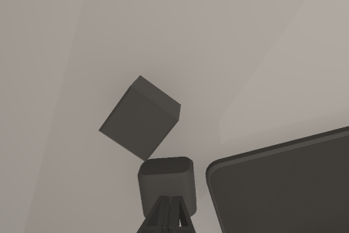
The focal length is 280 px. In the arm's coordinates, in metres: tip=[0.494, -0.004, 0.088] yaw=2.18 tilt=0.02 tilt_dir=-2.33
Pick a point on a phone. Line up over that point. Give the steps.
Phone: at (326, 186)
Going straight down, the gripper lands at: (171, 200)
Offset right in the image ≈ 0.091 m
Offset up in the image ≈ 0.001 m
Image right, in the arm's axes = (cos(yaw), sin(yaw)) = (cos(2.18), sin(2.18)) = (-0.572, 0.820)
Image up, in the arm's axes = (-sin(yaw), cos(yaw)) = (-0.820, -0.572)
Move = offset right × image right + offset up × image up = 0.091 × (-0.572, 0.820) + 0.001 × (-0.820, -0.572) = (-0.053, 0.074) m
New position = tip + move = (0.494, -0.004) + (-0.053, 0.074) = (0.441, 0.070) m
Distance to move = √((-0.053)² + 0.074²) = 0.091 m
Lined up before the move (within 0.02 m)? 0.091 ≥ 0.02, so no
